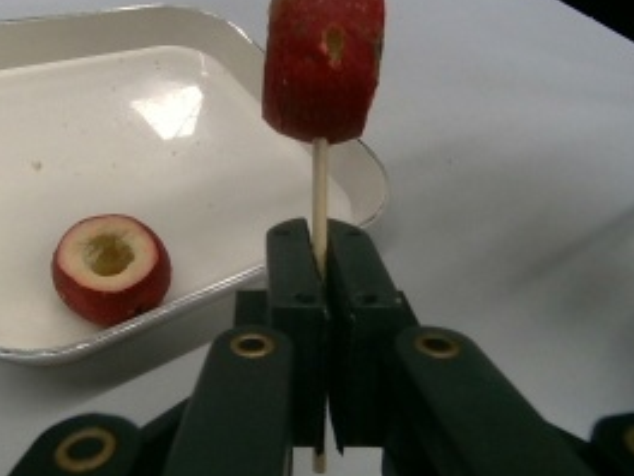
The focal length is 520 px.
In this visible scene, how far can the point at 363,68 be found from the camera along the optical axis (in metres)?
0.075

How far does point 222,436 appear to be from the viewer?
0.049 metres

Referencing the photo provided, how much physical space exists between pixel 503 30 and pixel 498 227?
211mm

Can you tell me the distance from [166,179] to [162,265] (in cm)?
5.6

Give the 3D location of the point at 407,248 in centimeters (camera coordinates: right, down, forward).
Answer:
(3.3, 0.4, 19.9)

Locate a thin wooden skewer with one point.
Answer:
(320, 186)

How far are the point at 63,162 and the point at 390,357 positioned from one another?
15.4cm

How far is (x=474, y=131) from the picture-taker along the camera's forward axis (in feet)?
0.886

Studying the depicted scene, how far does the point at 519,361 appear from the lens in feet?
0.583

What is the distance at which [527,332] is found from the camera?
0.614ft

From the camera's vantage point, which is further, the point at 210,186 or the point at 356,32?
the point at 210,186

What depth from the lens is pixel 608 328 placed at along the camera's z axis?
200 millimetres

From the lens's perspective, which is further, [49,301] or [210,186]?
[210,186]

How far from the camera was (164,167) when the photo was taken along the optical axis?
188 mm

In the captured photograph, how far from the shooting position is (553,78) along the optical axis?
337 millimetres

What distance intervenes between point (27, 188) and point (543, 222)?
0.205 meters

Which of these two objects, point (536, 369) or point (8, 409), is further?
point (536, 369)

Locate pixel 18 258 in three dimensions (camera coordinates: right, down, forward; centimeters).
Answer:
(-8.9, 0.6, 14.6)
